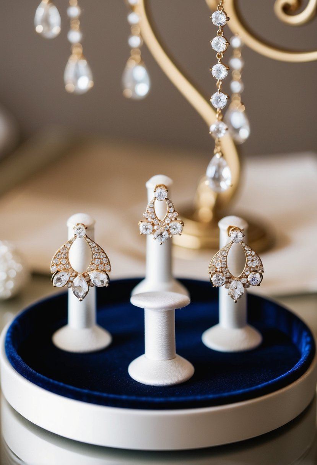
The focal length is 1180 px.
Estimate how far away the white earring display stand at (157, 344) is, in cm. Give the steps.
Endpoints: (161, 291), (161, 386)
Actual size ≈ 4.1 cm
Size in the image = 386 - 291 = 95 px
Distance from the camera = focal length · actual size / size in the image = 1180 · 4.1 / 95 = 50.9 cm
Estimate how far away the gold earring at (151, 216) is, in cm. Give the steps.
Endpoints: (164, 185), (142, 234)
Actual size ≈ 2.4 cm
Size in the image = √((164 - 142)² + (234 - 185)²) = 54 px
Distance from the camera = focal length · actual size / size in the image = 1180 · 2.4 / 54 = 52.4 cm
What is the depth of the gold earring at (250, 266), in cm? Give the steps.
Endpoints: (242, 229), (213, 286)
Actual size ≈ 2.8 cm
Size in the image = √((242 - 213)² + (286 - 229)²) = 64 px
Distance from the camera = focal length · actual size / size in the image = 1180 · 2.8 / 64 = 51.6 cm
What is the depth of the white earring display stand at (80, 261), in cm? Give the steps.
Endpoints: (71, 216), (90, 352)
Actual size ≈ 6.3 cm
Size in the image = √((90 - 71)² + (352 - 216)²) = 137 px
Distance from the camera = focal length · actual size / size in the image = 1180 · 6.3 / 137 = 54.3 cm
